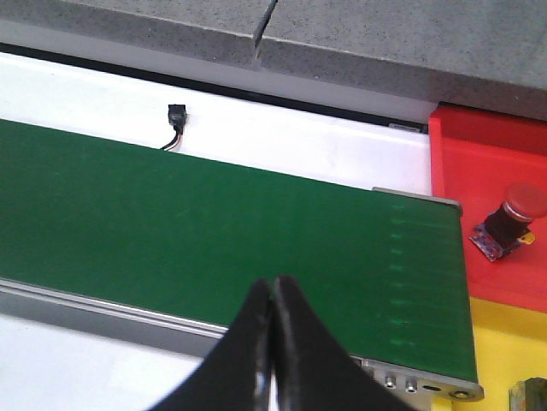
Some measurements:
How far must I push the gripper forward so the fingertips line up with the red button?
[A] 481 mm
[B] 246 mm
Answer: B
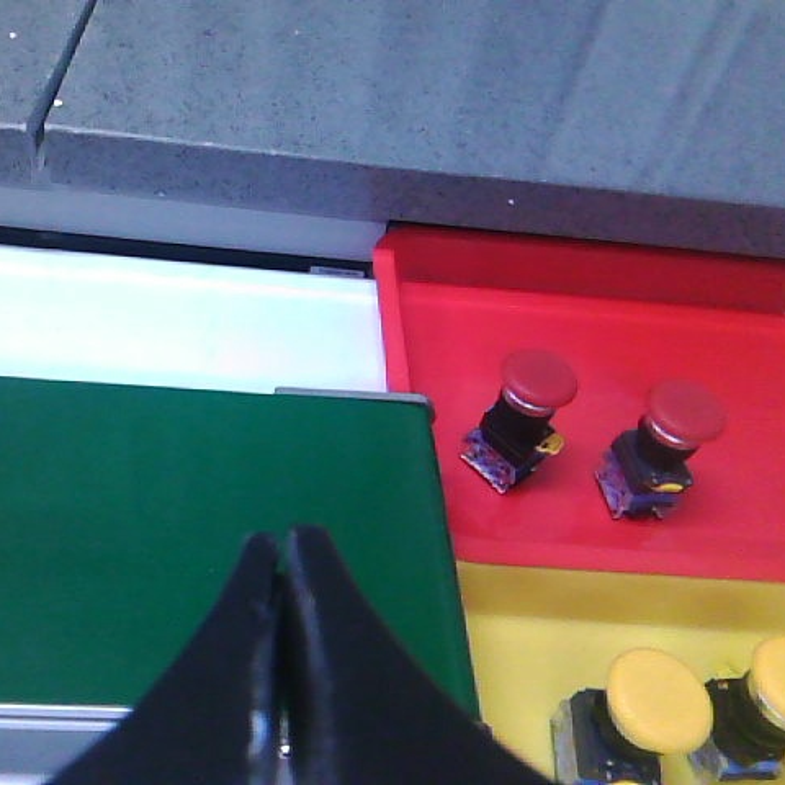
How far must I push the gripper forward so the fingertips line up with the yellow button located at column 661, row 707?
[A] 44 mm
[B] 133 mm
[C] 76 mm
[D] 231 mm
Answer: B
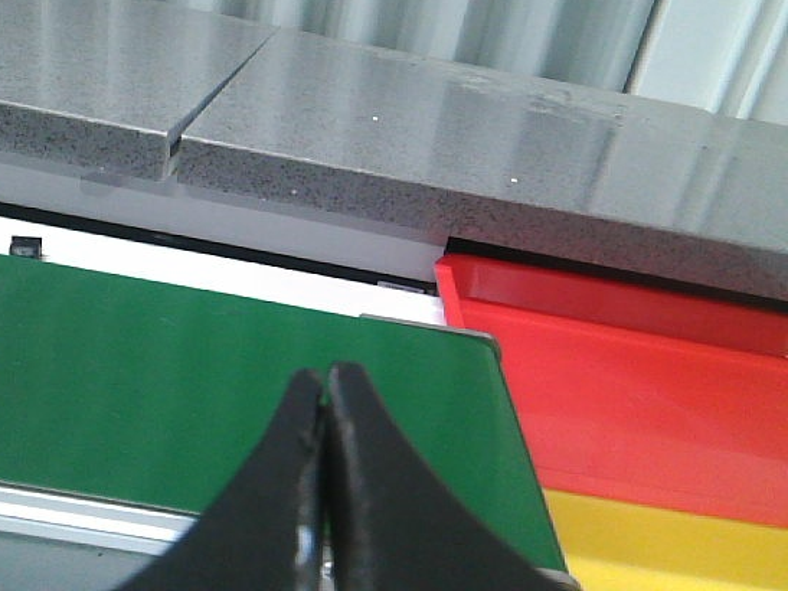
How far must I push the gripper forward so the fingertips line up with the red tray located at column 648, row 392?
[A] 663 mm
[B] 2785 mm
[C] 323 mm
[D] 1359 mm
Answer: C
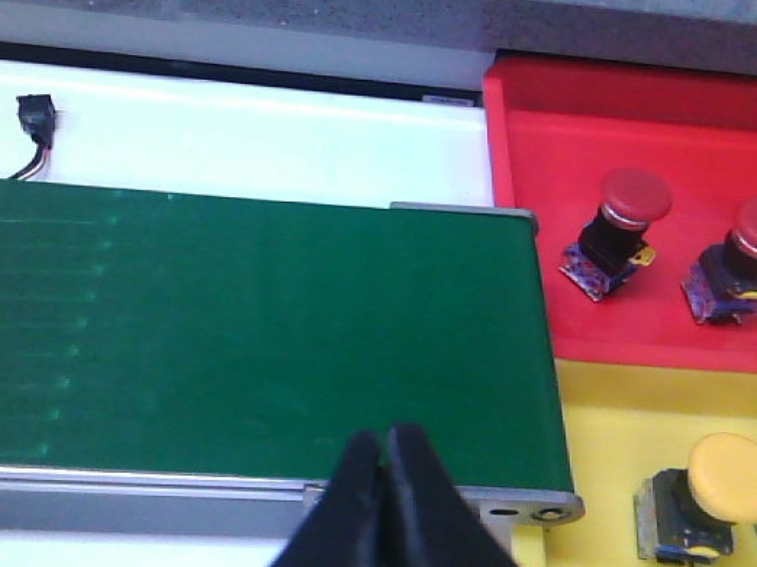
How far must I push the gripper forward so the fingertips line up with the yellow button located at column 735, row 480?
[A] 145 mm
[B] 101 mm
Answer: A
